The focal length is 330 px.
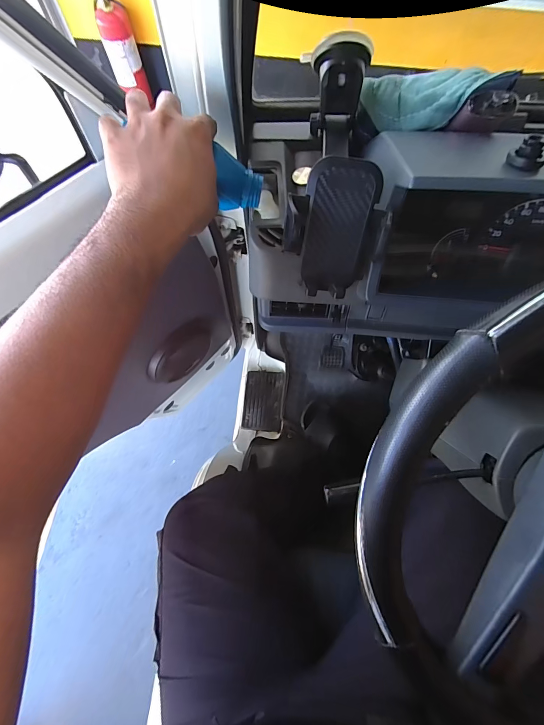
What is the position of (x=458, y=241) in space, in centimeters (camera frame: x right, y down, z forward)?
(22.0, -14.3, 39.3)

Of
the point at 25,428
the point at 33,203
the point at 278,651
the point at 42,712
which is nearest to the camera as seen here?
the point at 25,428

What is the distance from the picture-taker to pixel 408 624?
0.245 meters

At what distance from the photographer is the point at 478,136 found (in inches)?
13.87

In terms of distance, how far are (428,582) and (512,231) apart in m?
0.446

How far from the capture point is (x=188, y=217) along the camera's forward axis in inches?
10.37

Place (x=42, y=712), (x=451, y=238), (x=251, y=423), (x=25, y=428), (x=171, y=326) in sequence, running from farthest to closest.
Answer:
(x=42, y=712) > (x=251, y=423) > (x=171, y=326) > (x=451, y=238) > (x=25, y=428)

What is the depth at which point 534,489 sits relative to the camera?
0.924ft

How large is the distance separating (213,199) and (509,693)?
18.97 inches

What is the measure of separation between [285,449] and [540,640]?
2.005 ft

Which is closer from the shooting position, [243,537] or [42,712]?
[243,537]

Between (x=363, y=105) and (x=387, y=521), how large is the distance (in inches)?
16.96

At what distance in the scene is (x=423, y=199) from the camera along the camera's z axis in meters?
0.376

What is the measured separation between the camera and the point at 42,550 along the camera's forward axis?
4.704 ft

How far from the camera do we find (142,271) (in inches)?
9.30

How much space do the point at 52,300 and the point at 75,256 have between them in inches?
1.48

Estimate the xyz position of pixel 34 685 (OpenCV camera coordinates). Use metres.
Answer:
(-0.907, 1.235, 1.275)

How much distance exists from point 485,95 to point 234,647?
0.682m

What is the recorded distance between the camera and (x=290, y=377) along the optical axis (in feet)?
3.366

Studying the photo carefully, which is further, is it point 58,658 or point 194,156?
point 58,658

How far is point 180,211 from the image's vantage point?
0.842 ft

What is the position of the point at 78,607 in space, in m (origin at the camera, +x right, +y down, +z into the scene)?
(-0.817, 1.035, 1.410)

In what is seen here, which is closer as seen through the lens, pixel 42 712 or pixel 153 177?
pixel 153 177
